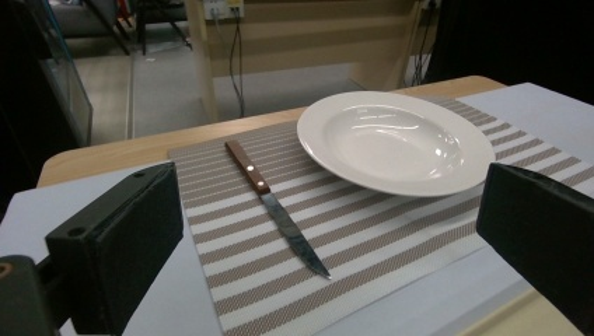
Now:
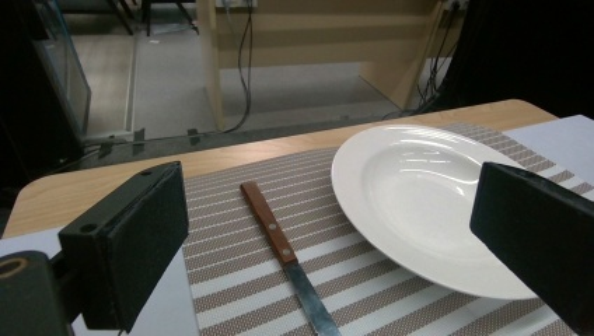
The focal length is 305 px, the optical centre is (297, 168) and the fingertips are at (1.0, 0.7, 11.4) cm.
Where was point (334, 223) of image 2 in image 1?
[302, 166]
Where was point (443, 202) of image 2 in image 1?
[394, 147]
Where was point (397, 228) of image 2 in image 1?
[353, 165]
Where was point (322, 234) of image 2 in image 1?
[293, 174]
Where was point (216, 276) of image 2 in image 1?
[205, 203]
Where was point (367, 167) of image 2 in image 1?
[329, 123]
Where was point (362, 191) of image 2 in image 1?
[324, 140]
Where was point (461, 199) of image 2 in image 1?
[409, 144]
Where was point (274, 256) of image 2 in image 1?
[252, 189]
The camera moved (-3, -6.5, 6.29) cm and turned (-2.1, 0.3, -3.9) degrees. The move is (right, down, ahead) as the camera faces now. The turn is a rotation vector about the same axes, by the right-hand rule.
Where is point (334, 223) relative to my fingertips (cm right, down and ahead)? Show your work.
Match in image 1: (302, 166)
Lens distortion: small
Corrected for the turn = (302, 166) rotated by (2.1, -0.3, 3.9) degrees = (301, 155)
Parallax in y = 155 - 223 = -68 px
Pixels from centre = 155 - 168 = -13 px
Depth = (focal length * move down - pixels from centre * move ahead) / parallax = (305 * (-6.5) - (-13) * 6.29) / (-68) = (-1982.5 - (-81.77)) / (-68) = -1900.73 / (-68) = 28.0 cm
Right of the camera = (x - centre x) * depth / focal length = (334 - 297) * 28.0 / 305 = 3.4 cm
Down from the camera = (y - centre y) * depth / focal length = (223 - 168) * 28.0 / 305 = 5.0 cm
From the fingertips = (right, down, depth) - fingertips = (3.4, 5.0, 28.0) - (1.0, 0.7, 11.4) = (2.4, 4.3, 16.6) cm
Is that point where the fingertips would close? no
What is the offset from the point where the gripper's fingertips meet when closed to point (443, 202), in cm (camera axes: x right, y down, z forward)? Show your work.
Match in image 1: (394, 147)
Lens distortion: small
Corrected for the turn = (394, 147) rotated by (2.1, -0.3, 3.9) degrees = (394, 142)
Parallax in y = 142 - 202 = -60 px
Pixels from centre = 142 - 168 = -26 px
Depth = (focal length * move down - pixels from centre * move ahead) / parallax = (305 * (-6.5) - (-26) * 6.29) / (-60) = (-1982.5 - (-163.54)) / (-60) = -1818.96 / (-60) = 30.3 cm
Right of the camera = (x - centre x) * depth / focal length = (443 - 297) * 30.3 / 305 = 14.5 cm
Down from the camera = (y - centre y) * depth / focal length = (202 - 168) * 30.3 / 305 = 3.4 cm
From the fingertips = (right, down, depth) - fingertips = (14.5, 3.4, 30.3) - (1.0, 0.7, 11.4) = (13.5, 2.7, 18.9) cm
Is that point where the fingertips would close? no
